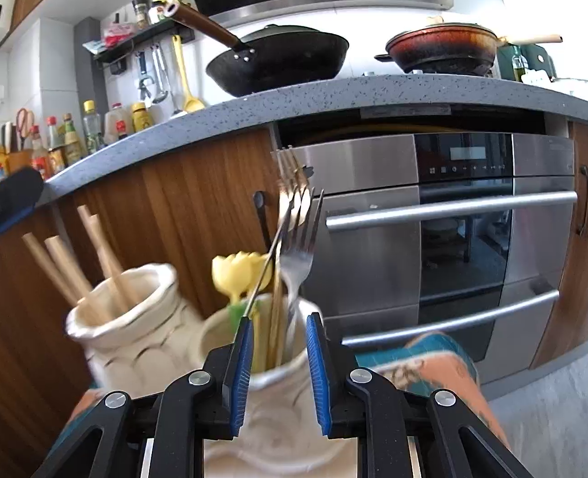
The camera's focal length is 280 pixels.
closer one? point 453,287 / the chopstick holder at 131,314
A. the chopstick holder at 131,314 B. point 453,287
A.
Depth of point 180,224 from the viewer?
A. 104 mm B. 211 mm C. 428 mm D. 51 mm
C.
Could you estimate how far the fork holder at 284,369 is from the camera?
A. 124 mm B. 175 mm C. 88 mm
A.
how much further back is point 512,268 compared to the wooden chopsticks at 103,255
A. 148 mm B. 398 mm C. 242 mm D. 90 mm
C.
